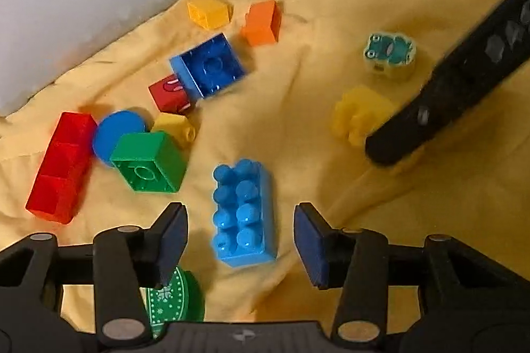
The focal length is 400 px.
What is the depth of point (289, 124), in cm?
21.5
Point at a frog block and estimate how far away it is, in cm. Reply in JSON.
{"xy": [388, 54], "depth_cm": 21.1}
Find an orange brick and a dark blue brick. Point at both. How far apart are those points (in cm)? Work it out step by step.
Orange brick: pixel (262, 22), depth ≈ 25.3 cm
Dark blue brick: pixel (207, 65), depth ≈ 24.1 cm
Difference across the image ≈ 4.6 cm
Depth difference = 25.3 - 24.1 = 1.2 cm
Distance = √(difference across the image² + depth difference²) = √(4.6² + 1.2²) = 4.8 cm
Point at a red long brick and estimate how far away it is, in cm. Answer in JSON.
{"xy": [62, 167], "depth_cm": 22.6}
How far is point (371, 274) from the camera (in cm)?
7.9
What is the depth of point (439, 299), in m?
0.065
